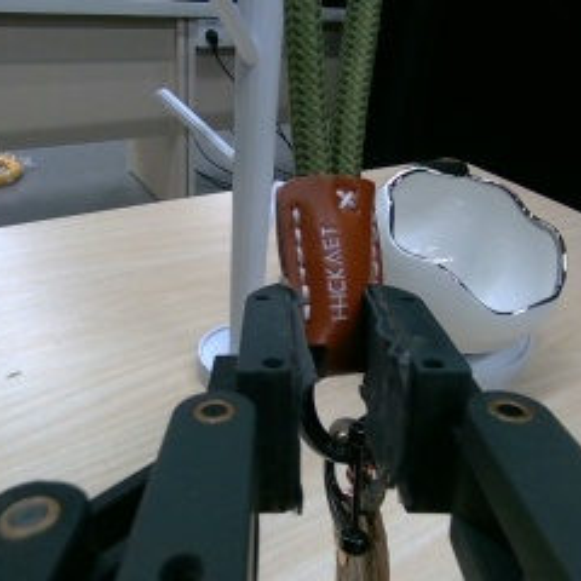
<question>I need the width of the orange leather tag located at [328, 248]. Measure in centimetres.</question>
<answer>2.0 centimetres</answer>
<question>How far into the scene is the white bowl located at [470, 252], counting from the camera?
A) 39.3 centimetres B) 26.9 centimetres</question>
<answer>A</answer>
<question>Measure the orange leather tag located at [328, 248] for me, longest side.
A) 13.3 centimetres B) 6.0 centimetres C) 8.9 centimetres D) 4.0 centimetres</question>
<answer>D</answer>
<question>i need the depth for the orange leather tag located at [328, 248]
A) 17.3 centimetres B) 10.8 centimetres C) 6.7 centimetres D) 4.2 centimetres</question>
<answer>B</answer>
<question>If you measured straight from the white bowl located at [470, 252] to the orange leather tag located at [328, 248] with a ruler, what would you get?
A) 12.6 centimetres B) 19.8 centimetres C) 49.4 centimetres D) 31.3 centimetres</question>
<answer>D</answer>
